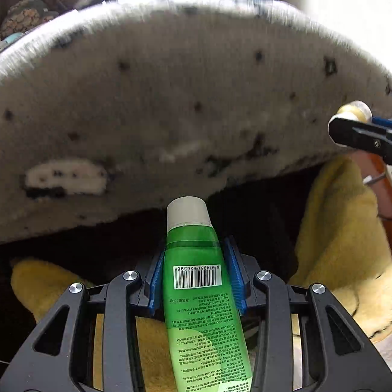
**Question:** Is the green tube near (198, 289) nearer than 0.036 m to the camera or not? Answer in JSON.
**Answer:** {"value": false}

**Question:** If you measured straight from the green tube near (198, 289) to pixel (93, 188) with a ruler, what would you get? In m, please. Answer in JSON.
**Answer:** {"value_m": 0.144}

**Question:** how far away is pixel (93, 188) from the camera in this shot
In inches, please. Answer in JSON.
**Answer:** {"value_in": 6.5}

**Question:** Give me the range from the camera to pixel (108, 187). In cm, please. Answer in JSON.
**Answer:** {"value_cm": 17.4}

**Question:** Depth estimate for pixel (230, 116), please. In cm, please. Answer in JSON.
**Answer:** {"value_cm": 15.1}

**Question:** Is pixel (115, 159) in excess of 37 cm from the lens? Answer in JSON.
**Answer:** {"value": false}

